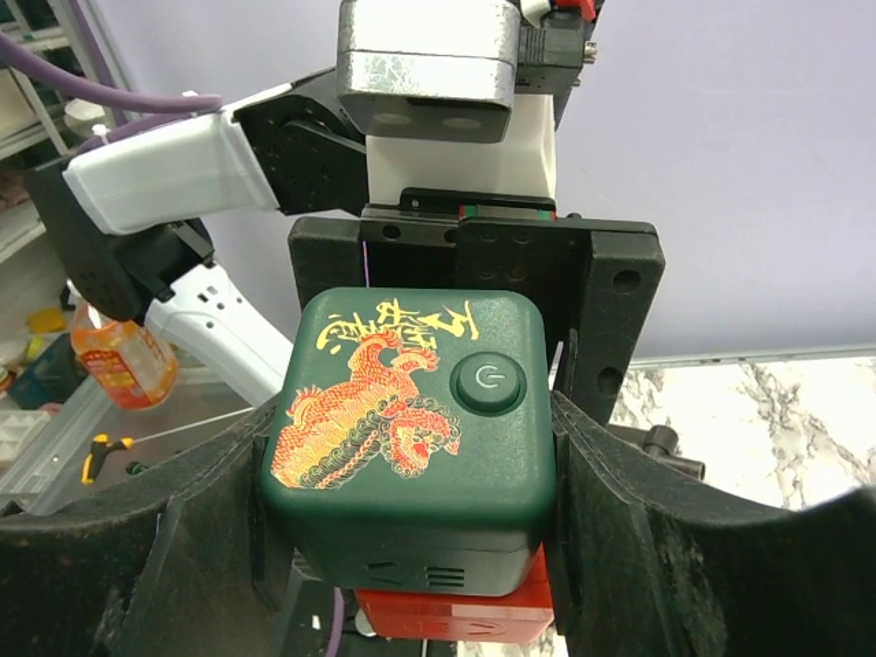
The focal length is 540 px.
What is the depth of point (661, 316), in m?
0.703
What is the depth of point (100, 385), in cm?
73.5
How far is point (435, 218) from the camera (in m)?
0.169
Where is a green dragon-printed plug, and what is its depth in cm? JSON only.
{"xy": [408, 479], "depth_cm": 9.8}
